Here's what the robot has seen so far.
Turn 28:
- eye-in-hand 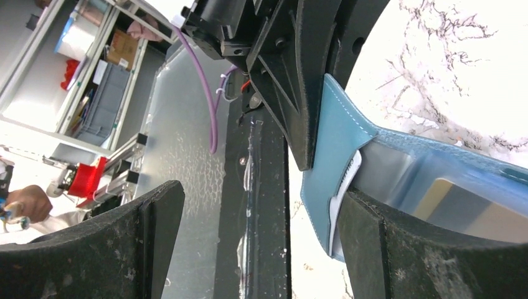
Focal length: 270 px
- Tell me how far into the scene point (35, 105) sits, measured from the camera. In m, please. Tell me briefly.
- About 1.991 meters from the camera.
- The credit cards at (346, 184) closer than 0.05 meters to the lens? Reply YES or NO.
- NO
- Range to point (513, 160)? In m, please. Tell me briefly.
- About 0.188 meters.
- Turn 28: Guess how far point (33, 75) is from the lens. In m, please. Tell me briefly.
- Looks like 2.043 meters.
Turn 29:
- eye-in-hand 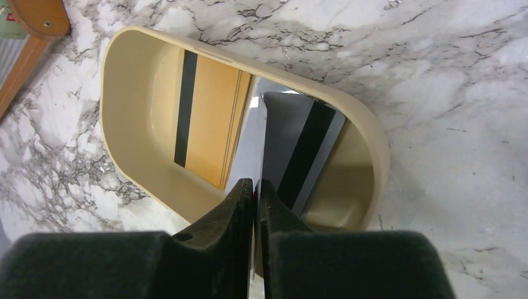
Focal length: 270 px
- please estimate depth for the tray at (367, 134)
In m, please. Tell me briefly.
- Looks like 0.106 meters.
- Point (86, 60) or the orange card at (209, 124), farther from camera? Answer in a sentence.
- The more distant is point (86, 60).
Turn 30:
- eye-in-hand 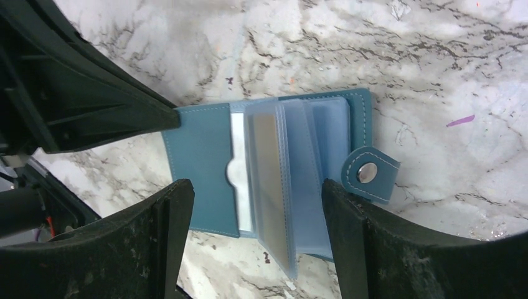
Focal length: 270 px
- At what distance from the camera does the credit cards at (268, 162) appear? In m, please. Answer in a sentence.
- That's 0.153 meters.
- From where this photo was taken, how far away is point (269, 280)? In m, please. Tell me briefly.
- 0.210 meters, roughly.
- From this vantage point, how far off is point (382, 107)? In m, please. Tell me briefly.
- Maybe 0.149 meters.
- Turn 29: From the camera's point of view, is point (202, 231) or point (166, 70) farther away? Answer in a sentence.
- Point (166, 70) is farther.
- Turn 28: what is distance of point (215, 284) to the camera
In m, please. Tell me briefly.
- Roughly 0.358 meters from the viewpoint.
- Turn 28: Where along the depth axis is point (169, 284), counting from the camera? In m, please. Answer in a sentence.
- The depth is 0.438 meters.
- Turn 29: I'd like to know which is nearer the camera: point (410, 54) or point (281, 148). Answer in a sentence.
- Point (410, 54) is in front.
